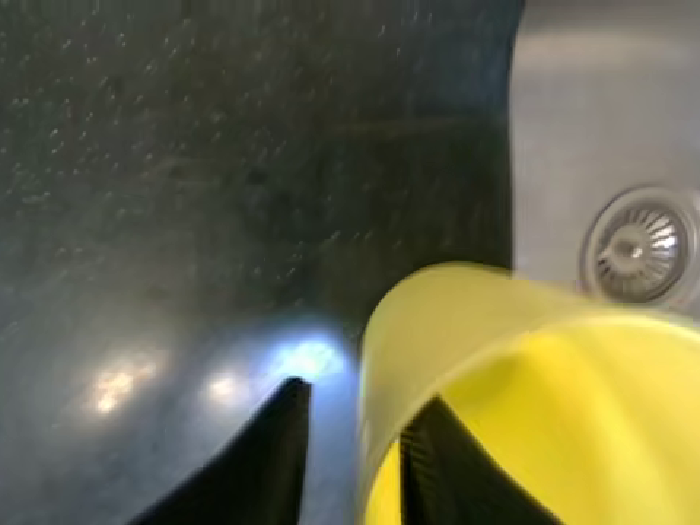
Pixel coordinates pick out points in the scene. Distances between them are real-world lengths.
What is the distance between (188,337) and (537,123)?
0.452ft

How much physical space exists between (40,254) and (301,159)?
0.084m

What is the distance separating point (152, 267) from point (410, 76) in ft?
0.333

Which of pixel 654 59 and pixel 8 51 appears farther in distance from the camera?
pixel 654 59

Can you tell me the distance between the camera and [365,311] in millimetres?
159

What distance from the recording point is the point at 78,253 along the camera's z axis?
0.140 meters

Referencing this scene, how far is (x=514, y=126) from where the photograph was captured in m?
0.163

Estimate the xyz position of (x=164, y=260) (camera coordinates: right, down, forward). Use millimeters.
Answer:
(-58, -1, 145)

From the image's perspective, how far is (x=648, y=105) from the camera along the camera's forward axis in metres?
0.172

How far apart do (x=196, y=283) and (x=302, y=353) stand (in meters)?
0.042

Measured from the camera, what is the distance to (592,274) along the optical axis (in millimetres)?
175

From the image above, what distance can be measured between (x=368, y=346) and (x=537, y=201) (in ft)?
0.255

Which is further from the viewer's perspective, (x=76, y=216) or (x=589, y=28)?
(x=589, y=28)

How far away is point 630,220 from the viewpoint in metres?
0.177

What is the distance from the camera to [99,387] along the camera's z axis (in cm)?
14.7

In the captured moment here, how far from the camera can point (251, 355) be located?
0.155 metres

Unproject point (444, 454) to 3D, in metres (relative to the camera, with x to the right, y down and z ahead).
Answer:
(0.013, 0.028, 0.068)

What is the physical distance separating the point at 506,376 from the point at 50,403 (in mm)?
143

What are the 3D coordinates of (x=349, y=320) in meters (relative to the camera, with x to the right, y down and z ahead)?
(0.000, 0.019, 0.159)

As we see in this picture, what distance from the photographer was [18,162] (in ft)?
0.437

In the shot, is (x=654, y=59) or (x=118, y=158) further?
(x=654, y=59)
